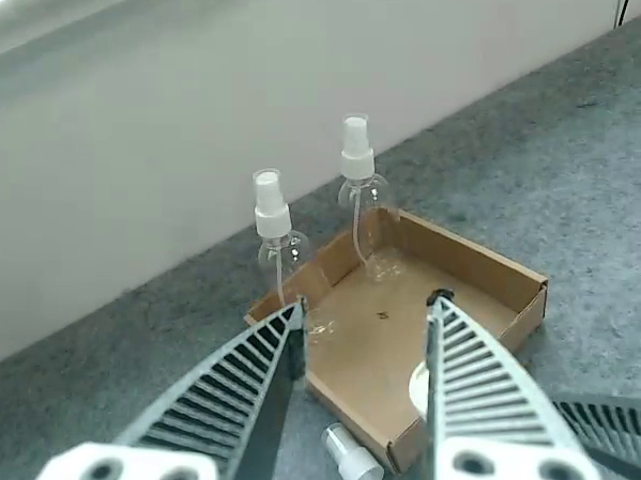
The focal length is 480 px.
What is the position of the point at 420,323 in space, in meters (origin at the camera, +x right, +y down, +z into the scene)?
(0.074, 0.062, 0.361)

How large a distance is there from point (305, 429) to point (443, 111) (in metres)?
0.39

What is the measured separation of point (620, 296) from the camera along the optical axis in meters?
0.34

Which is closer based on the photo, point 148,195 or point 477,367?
point 477,367

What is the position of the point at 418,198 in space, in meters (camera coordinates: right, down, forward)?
(0.095, -0.040, 0.465)

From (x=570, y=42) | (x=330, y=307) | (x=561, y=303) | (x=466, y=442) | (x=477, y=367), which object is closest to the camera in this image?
(x=466, y=442)

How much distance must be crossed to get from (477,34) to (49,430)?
55.1cm

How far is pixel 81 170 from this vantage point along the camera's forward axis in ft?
1.33

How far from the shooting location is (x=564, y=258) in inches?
14.58

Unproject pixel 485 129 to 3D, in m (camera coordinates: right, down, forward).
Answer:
(0.174, -0.117, 0.514)

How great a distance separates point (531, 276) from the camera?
0.32 metres

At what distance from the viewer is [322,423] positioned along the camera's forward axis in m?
0.33

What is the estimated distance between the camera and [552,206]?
411 millimetres

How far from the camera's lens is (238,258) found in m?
0.47

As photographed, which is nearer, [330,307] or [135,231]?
[330,307]

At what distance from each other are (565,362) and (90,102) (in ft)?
1.29

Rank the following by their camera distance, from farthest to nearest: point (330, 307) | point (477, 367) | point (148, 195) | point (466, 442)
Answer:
point (148, 195) → point (330, 307) → point (477, 367) → point (466, 442)

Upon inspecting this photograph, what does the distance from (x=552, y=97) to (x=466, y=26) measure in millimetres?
122

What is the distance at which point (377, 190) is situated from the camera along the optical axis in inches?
13.82

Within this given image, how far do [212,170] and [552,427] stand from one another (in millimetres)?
415

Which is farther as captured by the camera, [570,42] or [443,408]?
[570,42]

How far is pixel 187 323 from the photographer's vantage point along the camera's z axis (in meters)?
0.43

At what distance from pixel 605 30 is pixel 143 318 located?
0.64 meters
